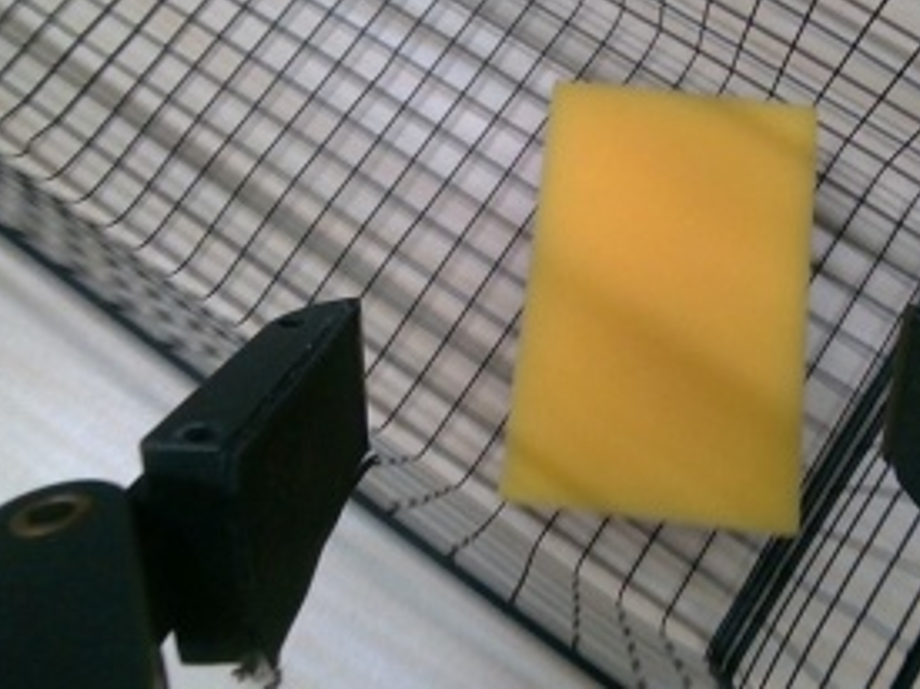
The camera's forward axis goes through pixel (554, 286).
in camera coordinates (x right, y down, z forward), what is the position of the yellow rectangular foam sponge? use cm.
(2.4, 2.5, 17.2)
